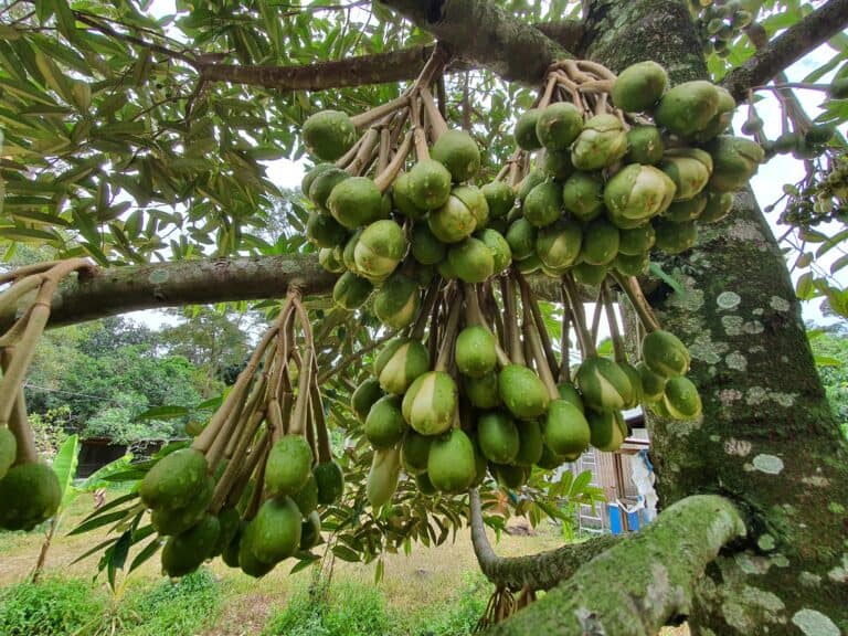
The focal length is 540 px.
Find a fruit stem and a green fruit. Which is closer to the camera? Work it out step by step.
Fruit stem: pixel (511, 319), depth: about 31.5 cm
Green fruit: pixel (637, 194), depth: about 25.3 cm
Depths: 25.3 < 31.5
Closer to the camera: green fruit
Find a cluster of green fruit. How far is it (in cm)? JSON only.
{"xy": [625, 177], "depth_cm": 25.9}
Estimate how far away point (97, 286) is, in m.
0.353
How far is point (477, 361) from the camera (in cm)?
26.5
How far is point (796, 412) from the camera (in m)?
0.323
